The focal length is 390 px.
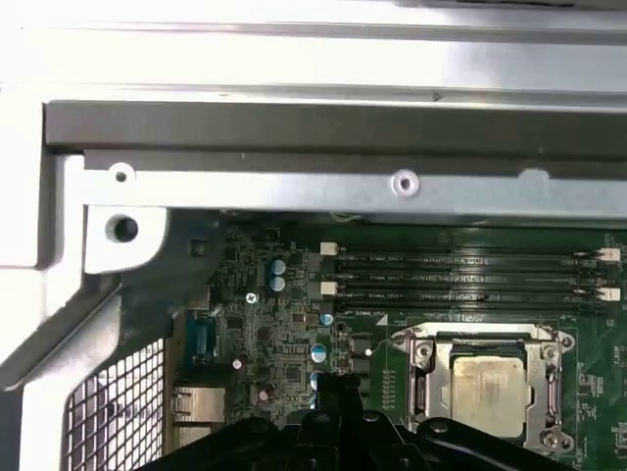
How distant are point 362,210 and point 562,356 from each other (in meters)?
0.209

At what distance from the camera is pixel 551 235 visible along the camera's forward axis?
215 mm

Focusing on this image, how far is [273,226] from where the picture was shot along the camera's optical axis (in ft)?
0.709

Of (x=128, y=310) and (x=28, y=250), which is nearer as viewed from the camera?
(x=28, y=250)

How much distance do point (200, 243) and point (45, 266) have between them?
65 mm

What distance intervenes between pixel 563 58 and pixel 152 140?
0.901ft

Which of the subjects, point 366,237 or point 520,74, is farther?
point 520,74

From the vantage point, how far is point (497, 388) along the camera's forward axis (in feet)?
0.677

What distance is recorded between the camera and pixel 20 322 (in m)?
0.070

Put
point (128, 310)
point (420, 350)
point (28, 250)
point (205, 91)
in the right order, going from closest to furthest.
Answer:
1. point (28, 250)
2. point (128, 310)
3. point (420, 350)
4. point (205, 91)

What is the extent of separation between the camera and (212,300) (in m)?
0.214

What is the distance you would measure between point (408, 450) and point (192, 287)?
0.094 meters

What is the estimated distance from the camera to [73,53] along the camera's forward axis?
0.786ft

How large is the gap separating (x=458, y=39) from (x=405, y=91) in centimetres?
4.8

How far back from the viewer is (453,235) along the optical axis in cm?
21.6

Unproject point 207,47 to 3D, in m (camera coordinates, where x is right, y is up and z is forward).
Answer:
(-0.065, 0.121, 0.243)

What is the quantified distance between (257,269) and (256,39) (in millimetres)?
145

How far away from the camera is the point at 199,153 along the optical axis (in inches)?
2.66

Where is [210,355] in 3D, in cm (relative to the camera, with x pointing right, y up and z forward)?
(-5.5, -6.3, 21.1)

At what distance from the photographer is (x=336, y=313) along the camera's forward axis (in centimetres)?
21.5

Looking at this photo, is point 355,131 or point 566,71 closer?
point 355,131

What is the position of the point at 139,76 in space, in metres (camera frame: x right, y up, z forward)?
(-0.107, 0.102, 0.241)

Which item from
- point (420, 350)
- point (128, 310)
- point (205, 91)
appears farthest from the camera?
point (205, 91)
